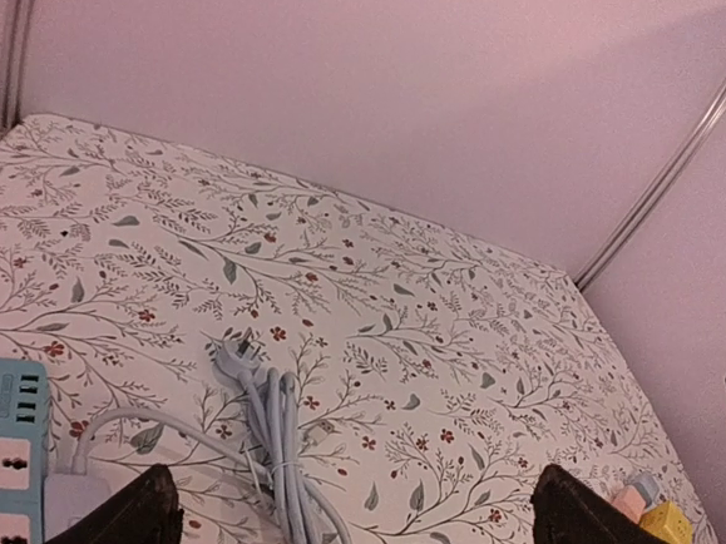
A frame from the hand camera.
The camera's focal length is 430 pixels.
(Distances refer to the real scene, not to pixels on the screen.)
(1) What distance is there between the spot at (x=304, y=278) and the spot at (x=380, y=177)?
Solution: It comes to 278 mm.
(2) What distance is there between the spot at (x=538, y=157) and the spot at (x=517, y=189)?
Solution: It comes to 76 mm.
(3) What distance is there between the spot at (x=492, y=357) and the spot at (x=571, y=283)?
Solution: It comes to 473 mm.
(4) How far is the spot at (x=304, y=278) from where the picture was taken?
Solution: It's about 488 mm away.
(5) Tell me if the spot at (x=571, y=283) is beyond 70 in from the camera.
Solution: no
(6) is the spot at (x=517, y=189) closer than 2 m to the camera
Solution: yes
